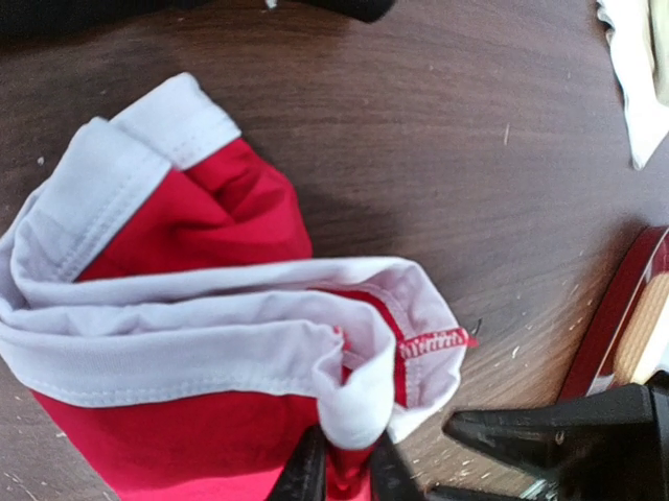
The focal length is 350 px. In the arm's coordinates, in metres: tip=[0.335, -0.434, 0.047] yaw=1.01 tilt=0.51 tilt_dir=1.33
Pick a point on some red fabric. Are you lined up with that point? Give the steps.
Red fabric: at (228, 211)
Where the gripper would land: (302, 377)
Offset right in the image ≈ -0.023 m
Offset up in the image ≈ 0.066 m
Image right, in the arm's axes = (cos(yaw), sin(yaw)) = (cos(1.01), sin(1.01)) = (0.532, 0.847)
Image up, in the arm's axes = (-sin(yaw), cos(yaw)) = (-0.847, 0.532)
Move = offset right × image right + offset up × image up = -0.023 × (0.532, 0.847) + 0.066 × (-0.847, 0.532) = (-0.068, 0.016) m
New position = tip + move = (0.335, -0.434) + (-0.068, 0.016) = (0.267, -0.418) m
Distance to move = √((-0.068)² + 0.016²) = 0.070 m
Lined up (within 0.02 m)? 0.070 ≥ 0.02, so no
